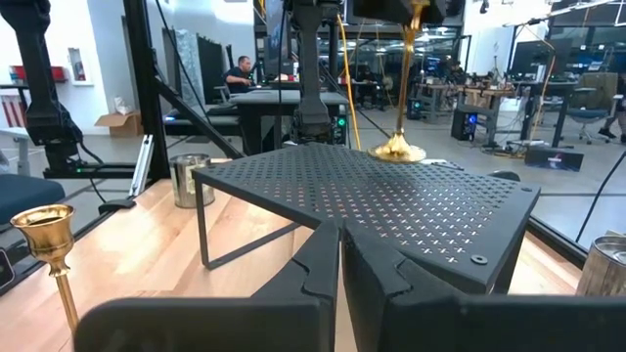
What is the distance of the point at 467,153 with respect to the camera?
4.016 metres

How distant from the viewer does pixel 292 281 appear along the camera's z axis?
0.063 metres

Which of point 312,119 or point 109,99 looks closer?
point 312,119

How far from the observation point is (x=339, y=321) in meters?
0.335

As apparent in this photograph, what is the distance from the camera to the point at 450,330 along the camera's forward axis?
43 millimetres

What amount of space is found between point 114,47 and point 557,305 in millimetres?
5662

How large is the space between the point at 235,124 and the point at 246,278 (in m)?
0.876

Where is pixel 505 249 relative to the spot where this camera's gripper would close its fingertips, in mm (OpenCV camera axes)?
(120, 29, 102)

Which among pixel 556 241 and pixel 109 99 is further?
pixel 109 99

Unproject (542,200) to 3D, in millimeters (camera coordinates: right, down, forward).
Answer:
(2015, 197, 2736)

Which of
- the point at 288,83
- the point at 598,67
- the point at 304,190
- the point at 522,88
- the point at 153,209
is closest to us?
the point at 304,190

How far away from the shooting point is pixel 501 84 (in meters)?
4.208

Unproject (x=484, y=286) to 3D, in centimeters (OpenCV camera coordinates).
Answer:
(9.8, 6.1, 17.8)

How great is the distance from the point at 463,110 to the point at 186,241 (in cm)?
500.8

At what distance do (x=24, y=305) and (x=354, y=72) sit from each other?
5304 mm

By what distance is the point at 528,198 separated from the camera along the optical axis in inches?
11.80

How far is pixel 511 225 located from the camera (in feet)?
0.805

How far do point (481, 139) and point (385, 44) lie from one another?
2.109 meters

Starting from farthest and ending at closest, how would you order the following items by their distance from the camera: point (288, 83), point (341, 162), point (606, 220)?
point (606, 220) > point (288, 83) > point (341, 162)

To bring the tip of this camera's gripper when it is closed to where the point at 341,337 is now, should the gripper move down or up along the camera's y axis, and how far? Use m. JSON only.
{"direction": "down", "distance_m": 0.139}

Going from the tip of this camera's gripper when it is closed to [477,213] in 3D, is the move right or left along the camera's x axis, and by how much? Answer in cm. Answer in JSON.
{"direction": "right", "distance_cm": 13.0}

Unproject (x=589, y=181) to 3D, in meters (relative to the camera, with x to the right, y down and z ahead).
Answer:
(2.838, 0.031, 3.201)

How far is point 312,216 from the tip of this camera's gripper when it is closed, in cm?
15.2

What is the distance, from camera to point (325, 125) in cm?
72.8

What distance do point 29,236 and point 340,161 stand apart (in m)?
0.314

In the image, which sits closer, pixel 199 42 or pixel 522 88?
pixel 522 88

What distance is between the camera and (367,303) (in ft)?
0.259
